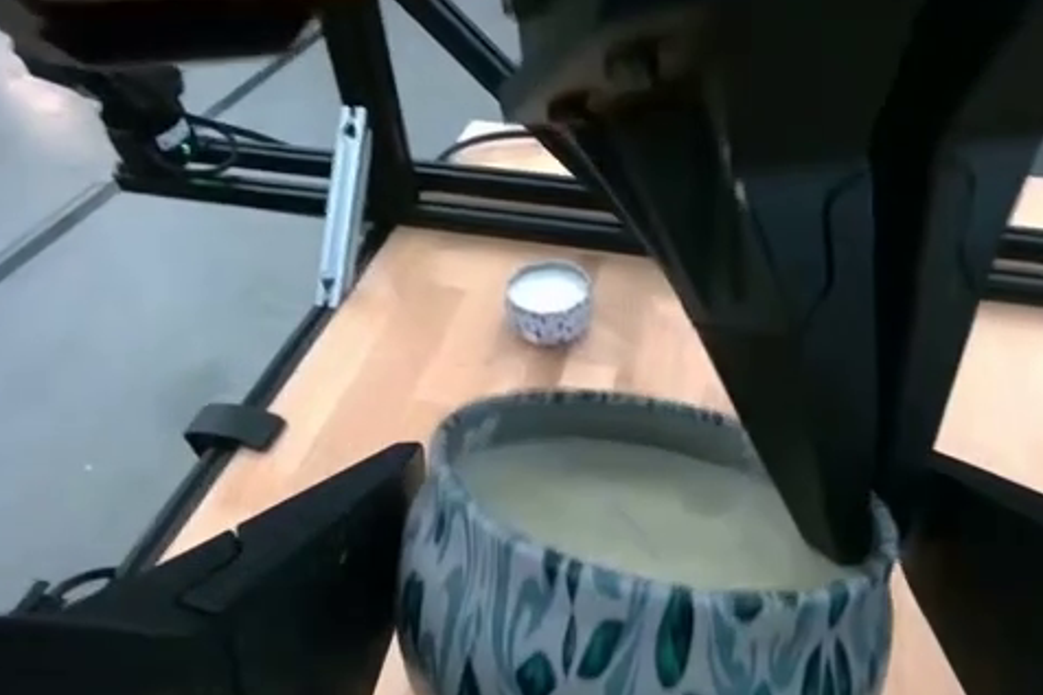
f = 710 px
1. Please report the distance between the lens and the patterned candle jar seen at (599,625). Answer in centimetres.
6.7 centimetres
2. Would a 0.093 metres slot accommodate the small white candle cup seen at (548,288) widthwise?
yep
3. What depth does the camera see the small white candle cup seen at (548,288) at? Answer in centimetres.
49.6 centimetres
